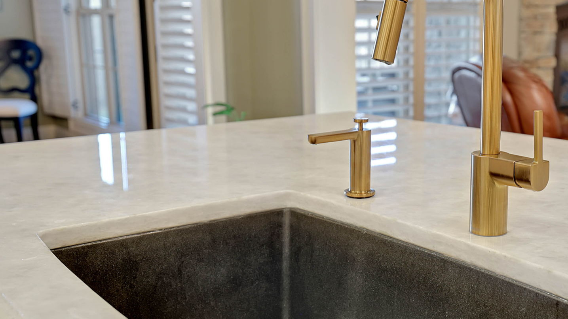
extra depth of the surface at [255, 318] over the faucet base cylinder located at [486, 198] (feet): 0.7
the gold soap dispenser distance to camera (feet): 5.1
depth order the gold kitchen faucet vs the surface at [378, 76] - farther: surface at [378, 76]
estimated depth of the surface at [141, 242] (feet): 4.8
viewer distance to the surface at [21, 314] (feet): 3.8
